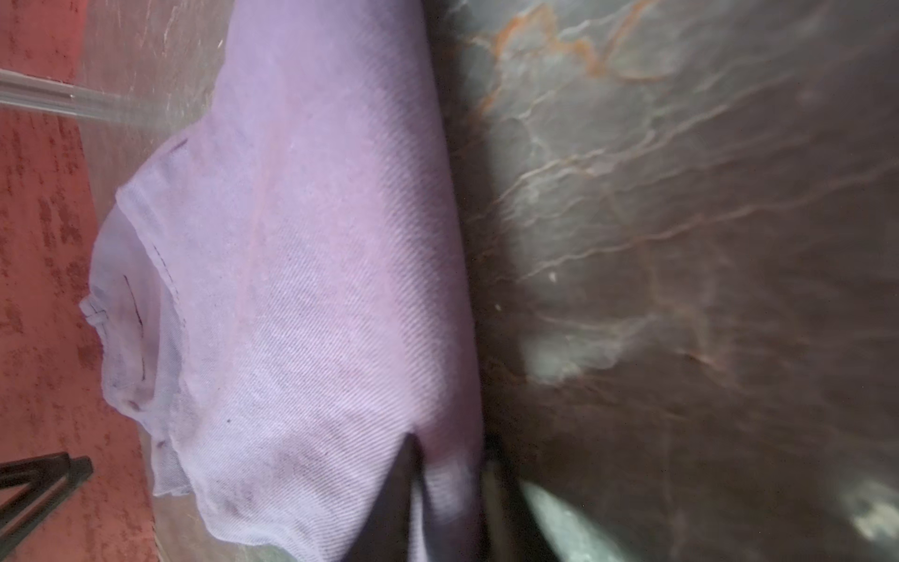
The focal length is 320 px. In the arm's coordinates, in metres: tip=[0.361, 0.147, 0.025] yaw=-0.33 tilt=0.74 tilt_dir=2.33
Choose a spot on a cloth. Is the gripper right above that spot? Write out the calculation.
Cloth: at (276, 309)
Spot straight below the gripper: (473, 432)
Gap right in the picture ≈ -0.067 m
Gap up in the picture ≈ 0.035 m
Picture right, in the arm's axes = (cos(yaw), sin(yaw)) = (cos(-0.33), sin(-0.33)) = (0.946, -0.324)
Picture up, in the arm's axes = (-sin(yaw), cos(yaw)) = (0.324, 0.946)
Move = gap right × picture right + gap up × picture up = -0.067 × (0.946, -0.324) + 0.035 × (0.324, 0.946) = (-0.052, 0.055) m
Target = tip + move = (0.361, 0.147) + (-0.052, 0.055) = (0.309, 0.202) m
Distance to move = √((-0.052)² + 0.055²) = 0.076 m
Lined up (within 0.02 m)? 0.076 ≥ 0.02, so no
